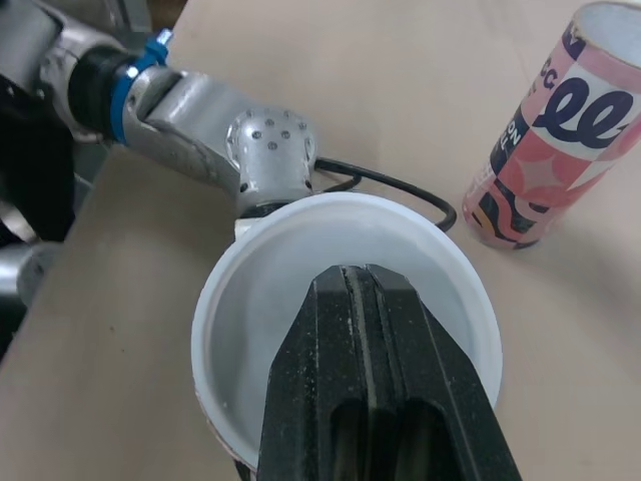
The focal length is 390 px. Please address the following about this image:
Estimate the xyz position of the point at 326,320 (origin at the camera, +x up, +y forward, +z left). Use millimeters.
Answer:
(-14, 67, -1)

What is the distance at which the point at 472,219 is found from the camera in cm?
29.4

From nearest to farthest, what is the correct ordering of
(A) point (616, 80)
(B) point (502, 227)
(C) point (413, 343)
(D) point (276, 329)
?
1. (C) point (413, 343)
2. (D) point (276, 329)
3. (A) point (616, 80)
4. (B) point (502, 227)

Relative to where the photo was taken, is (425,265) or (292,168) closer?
(425,265)

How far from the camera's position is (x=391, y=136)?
1.105 ft

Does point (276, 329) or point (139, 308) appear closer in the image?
point (276, 329)

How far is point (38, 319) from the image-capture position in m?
0.225

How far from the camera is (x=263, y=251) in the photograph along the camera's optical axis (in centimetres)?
9.6

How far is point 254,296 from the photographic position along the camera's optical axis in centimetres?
9.6

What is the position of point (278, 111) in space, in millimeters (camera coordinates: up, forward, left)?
(80, 241, 27)

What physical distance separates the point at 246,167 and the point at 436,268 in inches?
5.96

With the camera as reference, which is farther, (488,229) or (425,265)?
(488,229)

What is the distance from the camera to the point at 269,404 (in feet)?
0.188

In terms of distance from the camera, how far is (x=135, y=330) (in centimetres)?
22.6

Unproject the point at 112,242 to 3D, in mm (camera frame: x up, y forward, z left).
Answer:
(-1, 257, 138)

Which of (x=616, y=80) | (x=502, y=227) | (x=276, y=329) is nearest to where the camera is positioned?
(x=276, y=329)

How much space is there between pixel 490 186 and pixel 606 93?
9.0 cm

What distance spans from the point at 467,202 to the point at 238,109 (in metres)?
0.179

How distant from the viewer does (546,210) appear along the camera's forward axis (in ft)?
0.835

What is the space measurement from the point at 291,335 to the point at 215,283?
0.028m

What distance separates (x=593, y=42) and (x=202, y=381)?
0.223 m

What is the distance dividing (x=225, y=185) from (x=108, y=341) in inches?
4.42

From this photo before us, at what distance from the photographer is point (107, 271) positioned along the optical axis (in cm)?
24.5
